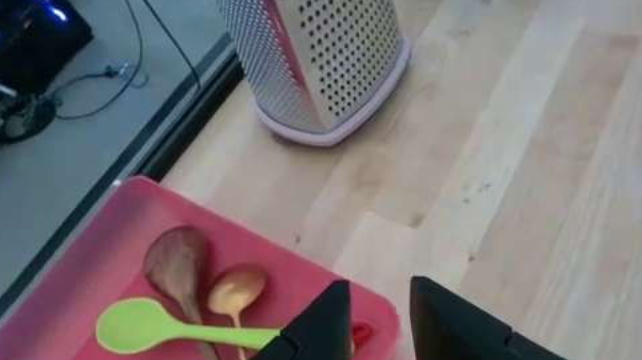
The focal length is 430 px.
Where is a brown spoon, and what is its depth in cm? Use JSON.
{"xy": [239, 287], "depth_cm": 34.1}
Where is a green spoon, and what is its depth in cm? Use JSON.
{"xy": [138, 326], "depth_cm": 33.9}
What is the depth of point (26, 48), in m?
2.125
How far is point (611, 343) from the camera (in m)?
0.279
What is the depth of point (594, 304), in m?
0.291
